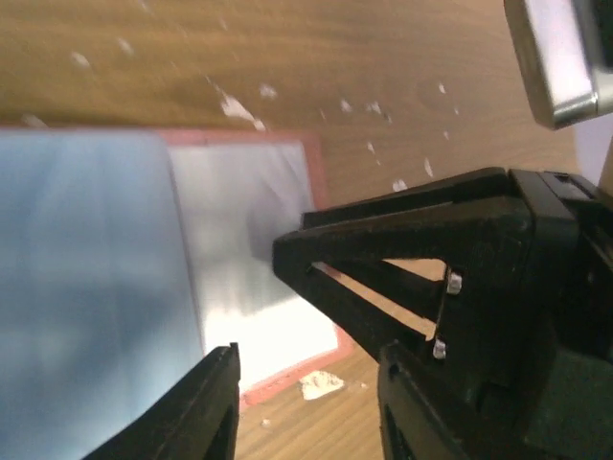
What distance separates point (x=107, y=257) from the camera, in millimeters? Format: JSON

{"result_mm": 116}

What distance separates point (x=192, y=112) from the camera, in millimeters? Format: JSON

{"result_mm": 136}

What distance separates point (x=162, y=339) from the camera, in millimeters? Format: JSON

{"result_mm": 126}

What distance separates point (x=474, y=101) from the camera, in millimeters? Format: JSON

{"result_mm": 292}

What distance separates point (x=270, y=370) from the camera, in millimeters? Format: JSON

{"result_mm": 155}

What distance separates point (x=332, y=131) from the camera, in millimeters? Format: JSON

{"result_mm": 184}

